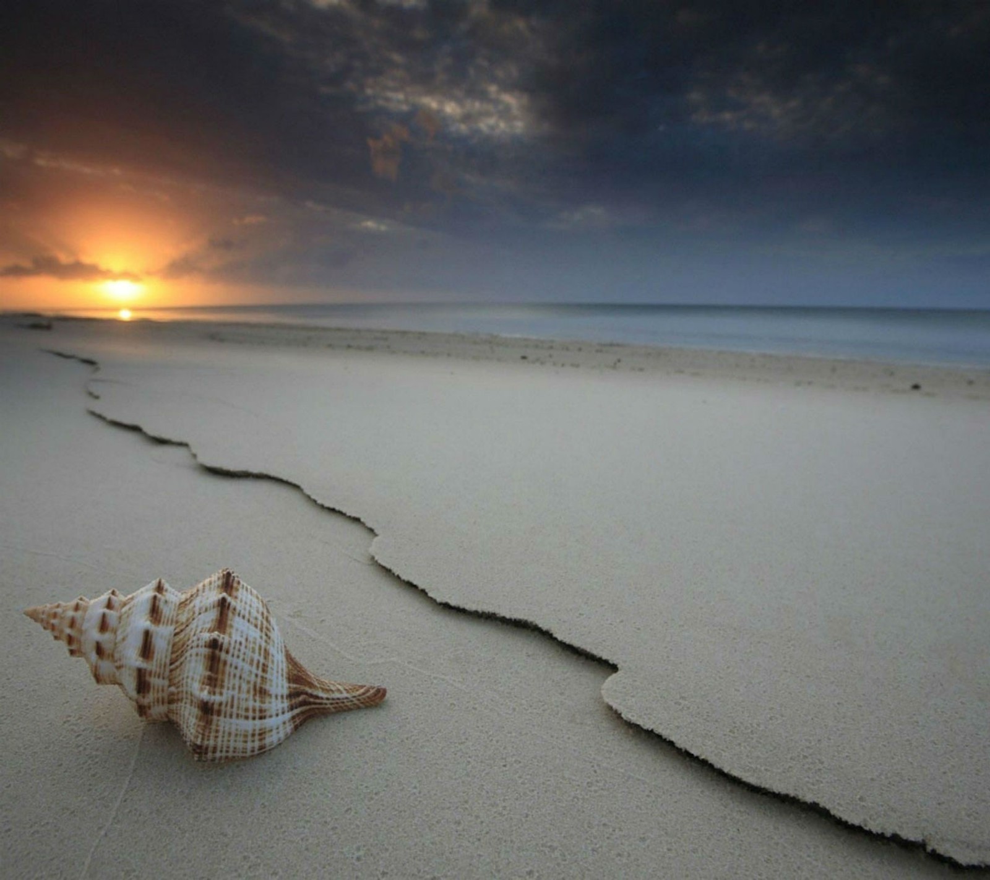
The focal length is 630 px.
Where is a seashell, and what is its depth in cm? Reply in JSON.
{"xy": [200, 663], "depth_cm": 19.3}
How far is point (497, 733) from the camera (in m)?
0.22
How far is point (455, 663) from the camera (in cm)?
25.0
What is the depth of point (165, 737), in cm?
21.1
